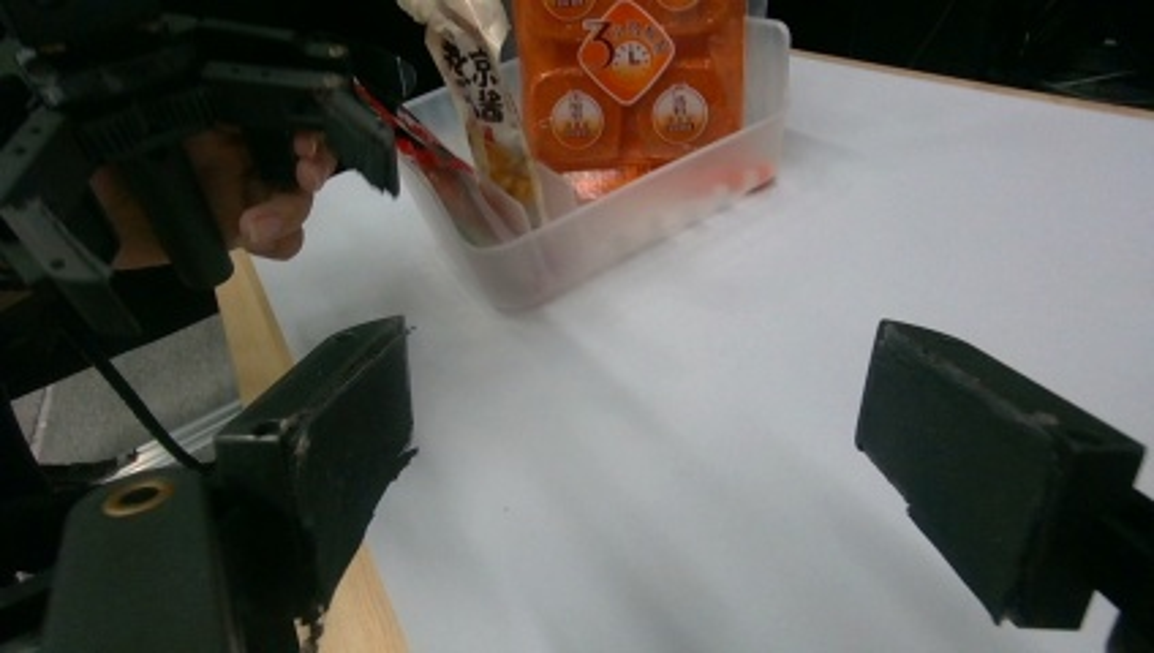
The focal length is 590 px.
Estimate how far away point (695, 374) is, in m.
0.279
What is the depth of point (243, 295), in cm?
45.2
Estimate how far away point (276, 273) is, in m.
0.439
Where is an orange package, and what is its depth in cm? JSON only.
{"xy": [630, 61], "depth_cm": 37.5}
